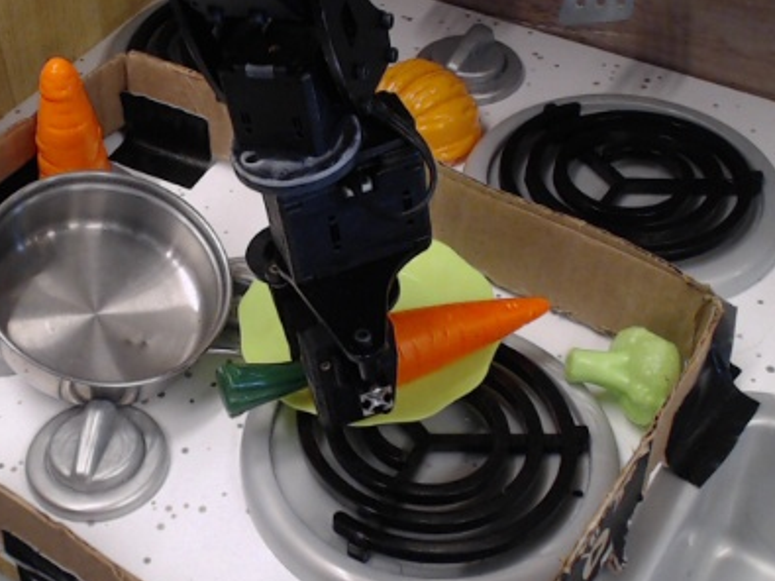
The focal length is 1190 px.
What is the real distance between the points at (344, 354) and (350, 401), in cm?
3.5
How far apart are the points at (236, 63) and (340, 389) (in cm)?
11.5
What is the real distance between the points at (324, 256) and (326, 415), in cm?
6.0
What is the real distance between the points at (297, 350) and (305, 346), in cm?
6.1
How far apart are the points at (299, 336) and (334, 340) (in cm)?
6.2
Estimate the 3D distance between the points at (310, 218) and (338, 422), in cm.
8.0
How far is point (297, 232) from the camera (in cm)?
36.0
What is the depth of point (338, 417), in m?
0.399
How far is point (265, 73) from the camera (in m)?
0.325
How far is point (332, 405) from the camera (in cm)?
39.1
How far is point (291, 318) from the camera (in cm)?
43.1
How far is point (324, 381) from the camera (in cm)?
38.1
